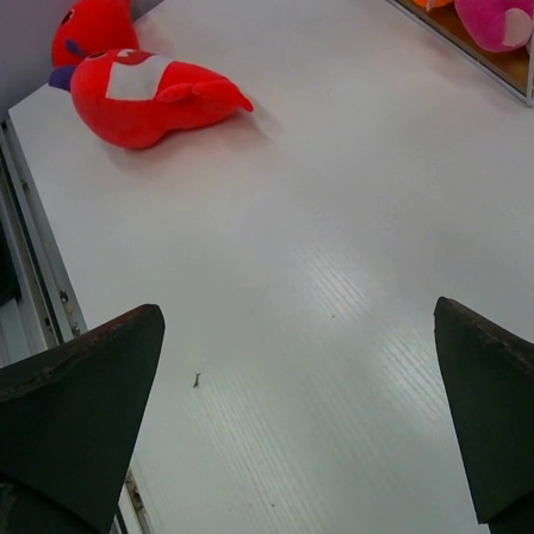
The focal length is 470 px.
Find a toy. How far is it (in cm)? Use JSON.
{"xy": [98, 24], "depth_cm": 55.7}
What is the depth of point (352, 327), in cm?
36.7
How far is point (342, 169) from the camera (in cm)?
44.7
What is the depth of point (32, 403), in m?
0.08
